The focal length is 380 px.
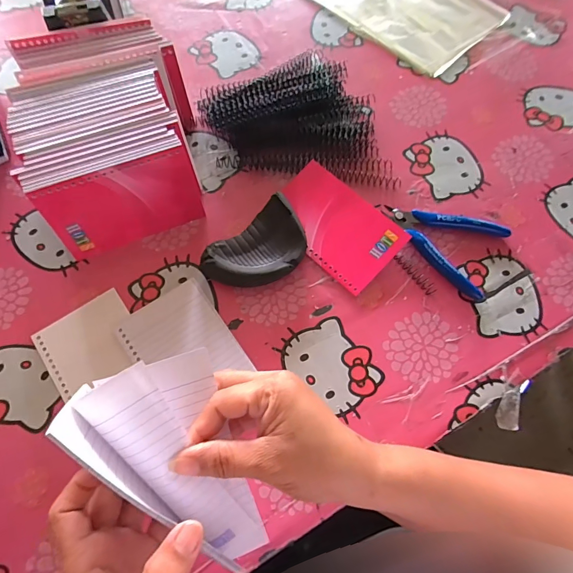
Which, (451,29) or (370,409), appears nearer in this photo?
(370,409)

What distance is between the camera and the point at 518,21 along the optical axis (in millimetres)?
506

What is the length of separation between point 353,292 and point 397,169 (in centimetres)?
15.1

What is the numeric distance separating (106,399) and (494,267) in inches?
13.89

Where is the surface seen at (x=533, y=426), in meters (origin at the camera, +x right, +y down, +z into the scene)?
(0.704, 0.399, 1.087)

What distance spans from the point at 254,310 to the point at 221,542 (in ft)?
0.593

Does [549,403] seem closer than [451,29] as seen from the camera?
No

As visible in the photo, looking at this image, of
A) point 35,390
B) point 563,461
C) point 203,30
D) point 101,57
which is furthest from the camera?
point 563,461

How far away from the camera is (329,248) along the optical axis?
371 mm

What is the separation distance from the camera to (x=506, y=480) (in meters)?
0.257

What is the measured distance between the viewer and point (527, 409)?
1.111 m

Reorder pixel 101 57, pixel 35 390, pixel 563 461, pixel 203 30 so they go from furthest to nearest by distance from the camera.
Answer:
pixel 563 461 > pixel 203 30 > pixel 101 57 > pixel 35 390

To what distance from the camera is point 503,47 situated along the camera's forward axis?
1.582ft

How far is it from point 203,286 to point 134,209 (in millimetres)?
96

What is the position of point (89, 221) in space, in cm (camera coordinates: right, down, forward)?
(-17.9, -5.9, 34.7)

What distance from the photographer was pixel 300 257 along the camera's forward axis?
0.352 m

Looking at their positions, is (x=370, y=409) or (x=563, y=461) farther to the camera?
(x=563, y=461)

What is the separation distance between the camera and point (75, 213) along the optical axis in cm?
33.6

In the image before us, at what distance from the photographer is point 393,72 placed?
472mm

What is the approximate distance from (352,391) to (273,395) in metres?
0.128

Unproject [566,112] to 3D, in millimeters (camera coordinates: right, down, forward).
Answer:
(326, -202, 444)

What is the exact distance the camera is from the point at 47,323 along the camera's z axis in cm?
34.4

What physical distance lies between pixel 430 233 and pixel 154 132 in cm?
27.8
